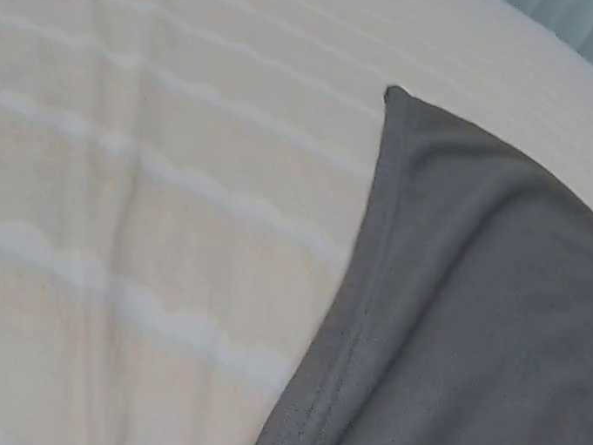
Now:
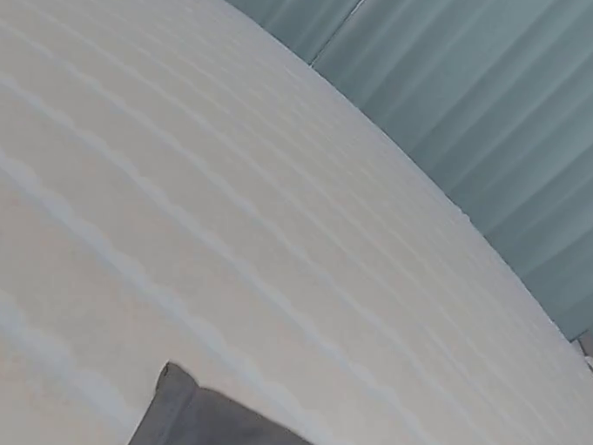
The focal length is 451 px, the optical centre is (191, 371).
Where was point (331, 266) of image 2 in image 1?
[457, 54]
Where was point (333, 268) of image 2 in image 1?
[460, 56]
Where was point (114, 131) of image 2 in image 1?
out of view
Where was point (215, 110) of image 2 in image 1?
out of view
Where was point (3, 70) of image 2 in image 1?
out of view
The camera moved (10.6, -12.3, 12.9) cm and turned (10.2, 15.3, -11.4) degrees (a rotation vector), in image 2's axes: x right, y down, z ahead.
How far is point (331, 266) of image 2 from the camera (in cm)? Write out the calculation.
Match in image 1: (457, 54)
Lens distortion: too large to triangulate
Depth by eye ≈ 38.2 cm
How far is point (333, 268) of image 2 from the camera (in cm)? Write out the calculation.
Match in image 1: (460, 56)
Lens distortion: too large to triangulate
Depth by eye ≈ 38.2 cm
